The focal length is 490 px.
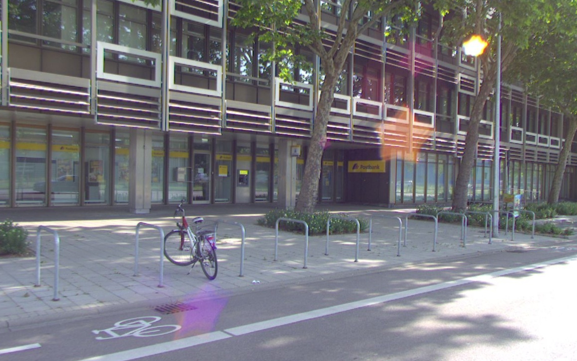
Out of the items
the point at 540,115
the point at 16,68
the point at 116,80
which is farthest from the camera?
the point at 540,115

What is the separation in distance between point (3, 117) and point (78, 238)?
339 inches

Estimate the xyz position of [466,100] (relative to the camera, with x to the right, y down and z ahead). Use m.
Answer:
(11.97, -5.23, 34.07)

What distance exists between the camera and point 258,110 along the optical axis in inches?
820

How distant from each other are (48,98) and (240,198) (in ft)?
38.5

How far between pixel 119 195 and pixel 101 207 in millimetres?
1888

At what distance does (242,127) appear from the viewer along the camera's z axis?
19.0m

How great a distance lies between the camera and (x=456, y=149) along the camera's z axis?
99.3 feet

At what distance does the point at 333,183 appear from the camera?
2919cm

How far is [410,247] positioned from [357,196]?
55.6ft

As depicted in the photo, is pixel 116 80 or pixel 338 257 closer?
pixel 338 257

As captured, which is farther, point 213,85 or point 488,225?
point 213,85

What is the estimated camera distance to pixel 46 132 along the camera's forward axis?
18.1 meters

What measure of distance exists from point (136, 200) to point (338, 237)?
8036 mm

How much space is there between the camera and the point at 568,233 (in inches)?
693

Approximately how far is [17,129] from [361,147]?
18.2m

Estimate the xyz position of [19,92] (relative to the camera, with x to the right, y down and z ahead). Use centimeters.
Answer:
(-767, -241, 1370)

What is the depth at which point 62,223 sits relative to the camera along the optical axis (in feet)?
44.9

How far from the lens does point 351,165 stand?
1157 inches

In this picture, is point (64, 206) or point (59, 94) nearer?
point (59, 94)

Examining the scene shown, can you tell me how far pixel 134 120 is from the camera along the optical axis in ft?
56.3

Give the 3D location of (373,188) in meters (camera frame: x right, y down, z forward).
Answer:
(4.78, 0.46, 28.42)

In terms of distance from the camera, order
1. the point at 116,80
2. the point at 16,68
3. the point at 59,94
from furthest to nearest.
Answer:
the point at 116,80
the point at 59,94
the point at 16,68
